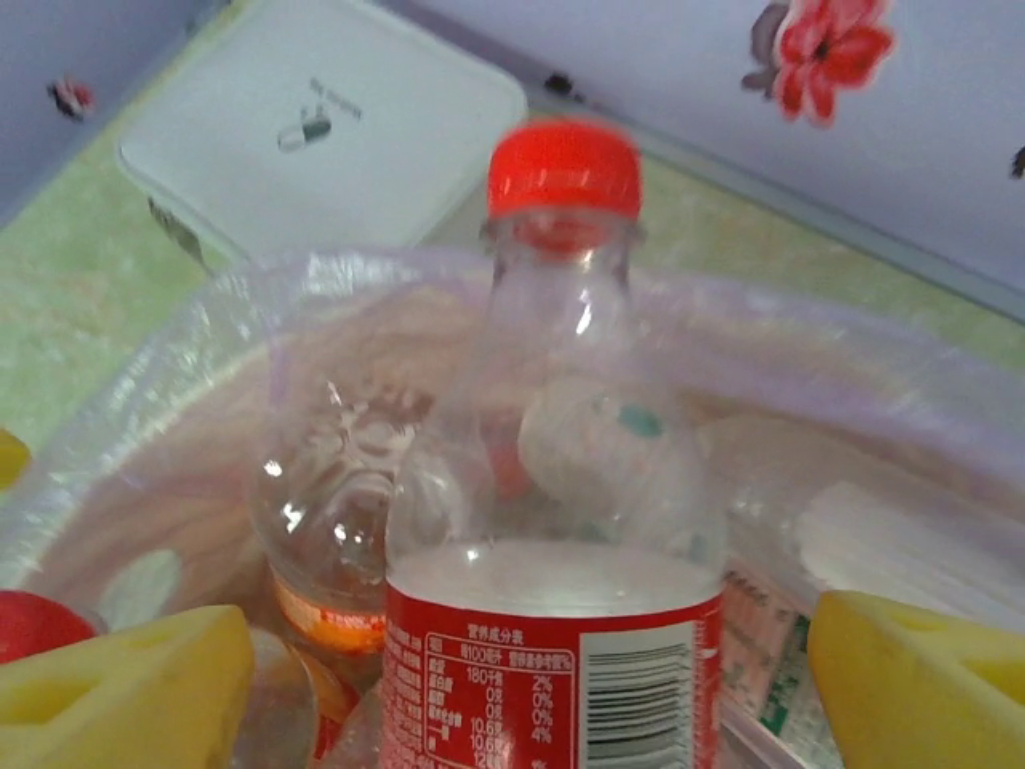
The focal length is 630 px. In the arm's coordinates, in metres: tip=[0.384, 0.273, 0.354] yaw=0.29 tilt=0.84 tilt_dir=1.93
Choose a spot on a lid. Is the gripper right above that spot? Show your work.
Lid: pixel (325, 124)
Spot straight below the gripper: (529, 630)
Error right in the picture ≈ -0.154 m
Error up in the picture ≈ 0.348 m
Picture right, in the arm's axes = (cos(yaw), sin(yaw)) = (cos(0.29), sin(0.29)) = (0.958, 0.286)
Picture up, in the arm's axes = (-sin(yaw), cos(yaw)) = (-0.286, 0.958)
Move = error right × picture right + error up × picture up = -0.154 × (0.958, 0.286) + 0.348 × (-0.286, 0.958) = (-0.247, 0.289) m
New position = tip + move = (0.384, 0.273) + (-0.247, 0.289) = (0.137, 0.562) m
Length of the move = √((-0.247)² + 0.289²) = 0.380 m
Lined up (within 0.02 m)? 0.380 ≥ 0.02, so no
